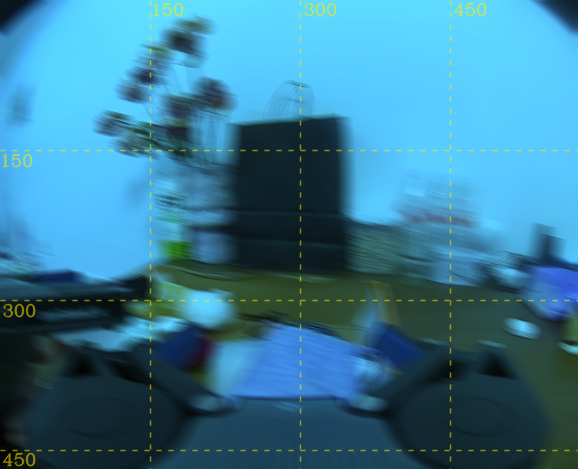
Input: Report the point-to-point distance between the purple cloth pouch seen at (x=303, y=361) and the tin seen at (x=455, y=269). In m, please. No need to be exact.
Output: Approximately 0.42 meters
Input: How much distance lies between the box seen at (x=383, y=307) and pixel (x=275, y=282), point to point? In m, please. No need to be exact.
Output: Approximately 0.15 meters
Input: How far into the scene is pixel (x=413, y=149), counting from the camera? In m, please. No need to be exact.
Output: Approximately 0.55 meters
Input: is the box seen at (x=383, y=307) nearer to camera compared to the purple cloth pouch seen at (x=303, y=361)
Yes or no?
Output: No
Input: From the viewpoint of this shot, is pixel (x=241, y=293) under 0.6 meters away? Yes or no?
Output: Yes
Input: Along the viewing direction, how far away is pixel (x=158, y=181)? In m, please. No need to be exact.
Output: Approximately 0.76 meters
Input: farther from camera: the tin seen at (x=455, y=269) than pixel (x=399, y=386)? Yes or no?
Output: Yes
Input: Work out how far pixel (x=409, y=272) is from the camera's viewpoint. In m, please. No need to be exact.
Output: Approximately 0.50 meters
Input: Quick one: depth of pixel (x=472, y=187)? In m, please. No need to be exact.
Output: Approximately 0.52 meters
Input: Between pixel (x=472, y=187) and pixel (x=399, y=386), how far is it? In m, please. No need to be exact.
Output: Approximately 0.65 meters
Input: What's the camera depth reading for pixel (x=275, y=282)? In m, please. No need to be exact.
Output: Approximately 0.36 meters
